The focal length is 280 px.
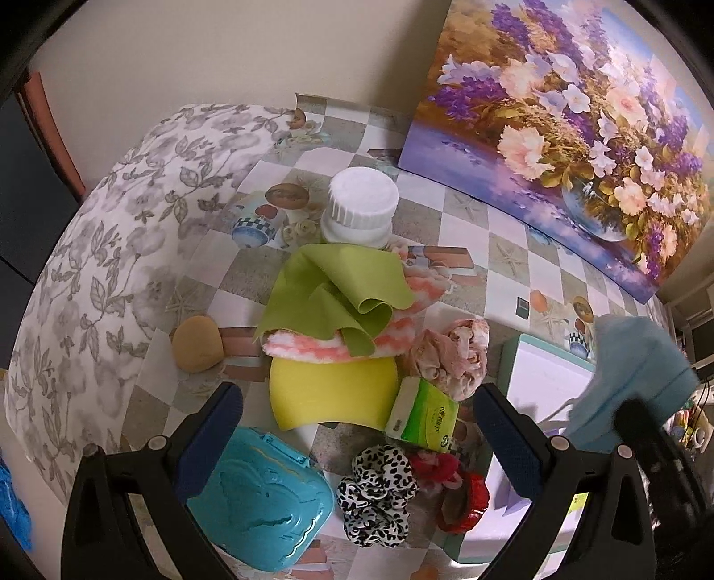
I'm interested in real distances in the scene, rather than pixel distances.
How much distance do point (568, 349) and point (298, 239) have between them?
14.03 inches

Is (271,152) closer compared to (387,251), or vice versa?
(387,251)

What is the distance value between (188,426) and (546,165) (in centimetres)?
43.1

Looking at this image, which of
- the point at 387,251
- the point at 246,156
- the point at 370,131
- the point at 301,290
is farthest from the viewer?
the point at 370,131

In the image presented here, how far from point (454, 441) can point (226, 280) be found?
0.269m

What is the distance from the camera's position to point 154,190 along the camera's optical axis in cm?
28.3

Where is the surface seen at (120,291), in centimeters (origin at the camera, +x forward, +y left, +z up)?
(22.7, 26.9, 1.8)

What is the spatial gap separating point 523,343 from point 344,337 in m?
0.199

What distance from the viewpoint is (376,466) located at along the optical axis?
185mm

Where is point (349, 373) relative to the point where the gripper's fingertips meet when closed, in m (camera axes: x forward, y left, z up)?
(0.071, 0.004, -0.015)

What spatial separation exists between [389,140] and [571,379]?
1.352 ft

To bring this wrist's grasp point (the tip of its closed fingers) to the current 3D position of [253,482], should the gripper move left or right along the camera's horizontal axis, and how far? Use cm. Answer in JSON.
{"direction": "left", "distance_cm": 5.4}

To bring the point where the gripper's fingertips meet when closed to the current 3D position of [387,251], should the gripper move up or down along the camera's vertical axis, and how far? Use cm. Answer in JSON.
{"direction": "up", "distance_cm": 7.5}

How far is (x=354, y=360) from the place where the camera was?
0.203 meters

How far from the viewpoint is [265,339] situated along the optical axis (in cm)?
19.3

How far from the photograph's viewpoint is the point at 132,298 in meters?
0.227

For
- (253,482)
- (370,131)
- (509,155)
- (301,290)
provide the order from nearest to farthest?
(253,482) < (301,290) < (509,155) < (370,131)

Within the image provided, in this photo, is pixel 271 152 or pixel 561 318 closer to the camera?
pixel 561 318

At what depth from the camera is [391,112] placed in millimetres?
312

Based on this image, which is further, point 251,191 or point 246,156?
point 246,156

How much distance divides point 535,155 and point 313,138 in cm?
31.5

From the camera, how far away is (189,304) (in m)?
0.235

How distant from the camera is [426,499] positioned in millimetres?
197

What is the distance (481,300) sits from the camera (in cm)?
27.8

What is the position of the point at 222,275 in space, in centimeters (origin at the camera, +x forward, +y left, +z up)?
(25.1, 13.4, 3.2)

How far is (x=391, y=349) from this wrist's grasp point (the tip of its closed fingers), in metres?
0.080

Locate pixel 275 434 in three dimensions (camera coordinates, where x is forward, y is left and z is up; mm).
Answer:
(205, 67, -107)
